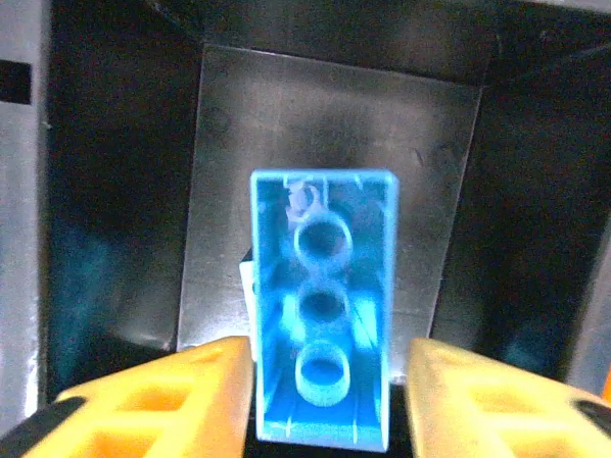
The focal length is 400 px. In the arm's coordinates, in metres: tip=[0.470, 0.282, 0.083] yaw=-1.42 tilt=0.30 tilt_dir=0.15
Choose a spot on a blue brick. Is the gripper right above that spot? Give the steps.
Blue brick: pixel (324, 275)
Spot straight below the gripper: (330, 356)
Offset right in the picture ≈ -0.001 m
Offset up in the picture ≈ 0.020 m
Picture right, in the arm's axes = (cos(yaw), sin(yaw)) = (cos(-1.42), sin(-1.42)) = (0.150, -0.989)
Picture up, in the arm's axes = (-sin(yaw), cos(yaw)) = (0.989, 0.150)
Move = offset right * picture right + offset up * picture up = -0.001 * (0.150, -0.989) + 0.020 * (0.989, 0.150) = (0.020, 0.004) m
Target = tip + move = (0.470, 0.282) + (0.020, 0.004) = (0.490, 0.286) m
Length of the move = sqrt(0.020^2 + 0.004^2) = 0.02040 m
Lined up (within 0.02 m)? 0.02040 >= 0.02, so no
